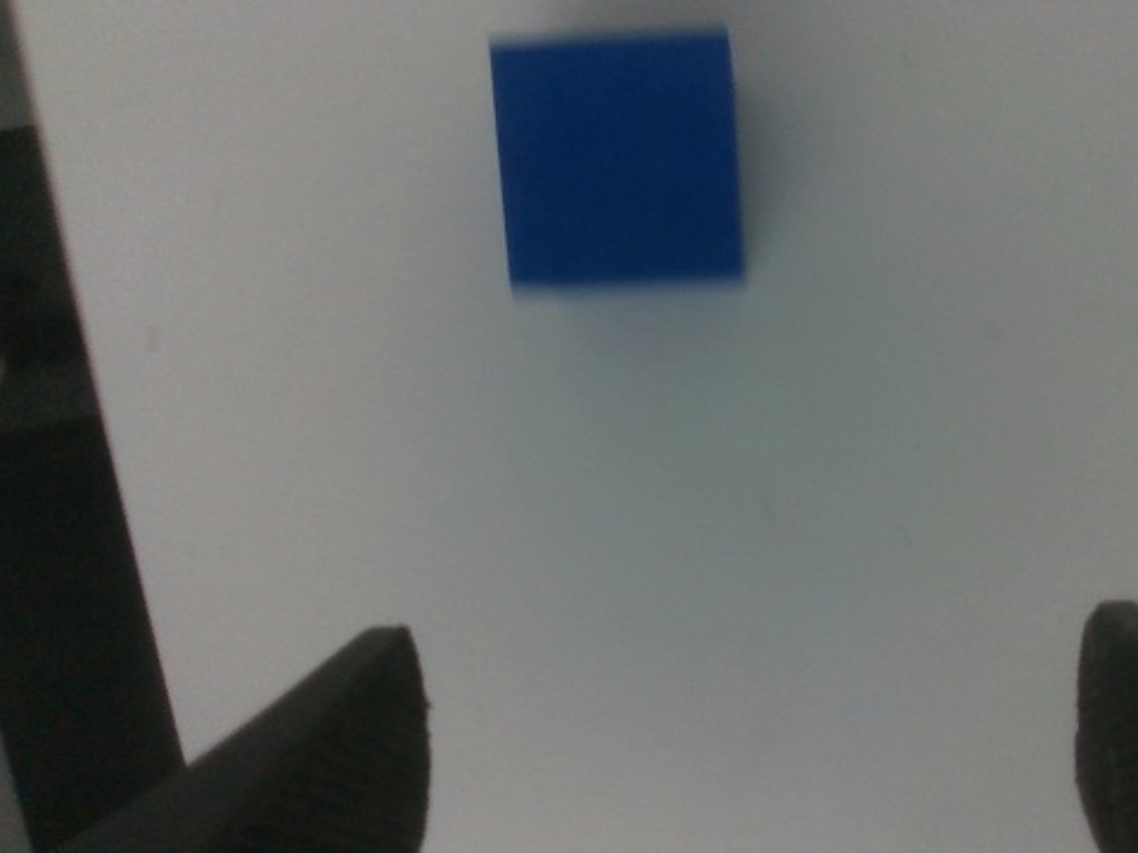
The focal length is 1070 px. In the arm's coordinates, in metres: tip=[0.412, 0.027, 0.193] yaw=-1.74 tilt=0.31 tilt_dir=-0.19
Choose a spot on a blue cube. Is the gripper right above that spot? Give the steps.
Blue cube: at (612, 105)
Spot straight below the gripper: (741, 521)
Offset right in the image ≈ -0.025 m
Offset up in the image ≈ 0.091 m
Image right, in the arm's axes = (cos(yaw), sin(yaw)) = (cos(-1.74), sin(-1.74)) = (-0.168, -0.986)
Image up, in the arm's axes = (-sin(yaw), cos(yaw)) = (0.986, -0.168)
Move = offset right × image right + offset up × image up = -0.025 × (-0.168, -0.986) + 0.091 × (0.986, -0.168) = (0.094, 0.009) m
Target = tip + move = (0.412, 0.027) + (0.094, 0.009) = (0.506, 0.036) m
Length of the move = √(0.094² + 0.009²) = 0.094 m
Lined up (within 0.02 m)? 0.094 ≥ 0.02, so no
